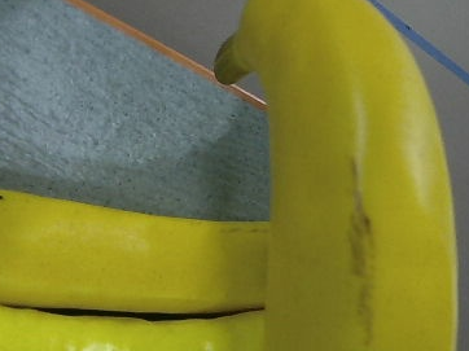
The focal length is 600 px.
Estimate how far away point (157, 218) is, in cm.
23.0
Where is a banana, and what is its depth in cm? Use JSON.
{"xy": [360, 315], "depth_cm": 10.8}
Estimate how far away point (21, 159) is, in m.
0.210
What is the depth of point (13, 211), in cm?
19.4
